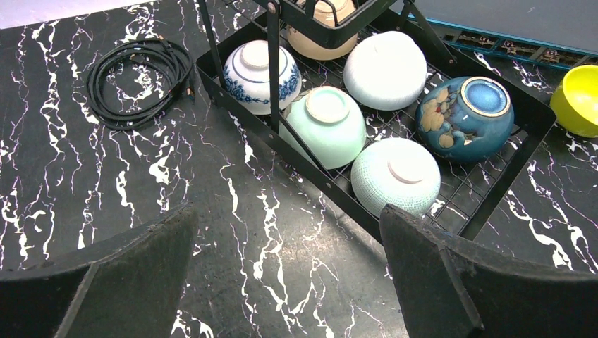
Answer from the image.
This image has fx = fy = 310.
How much distance separates the camera from point (334,67)? Give it in inches. Tell me briefly. 19.7 inches or so.
Point (334,67) and point (56,59): distance? Give it in inches. Tell me briefly. Close to 18.1 inches.
What depth would a depth sensor at the camera report for point (487,245)? Give it in inches. Answer in a sentence. The depth is 15.4 inches.
camera to point (323,306) distance pls
Give it in inches. Tell me briefly. Roughly 14.2 inches from the viewpoint.
What is the direct line distance between point (295,23) and point (323,306)? Give it in inches. Tell me briefly. 12.0 inches
camera to point (56,59) longer than camera to point (273,148)? Yes
How far away does point (111,216) sit from the point where this was shot? Give it in inches. Tell me briefly. Approximately 15.6 inches.
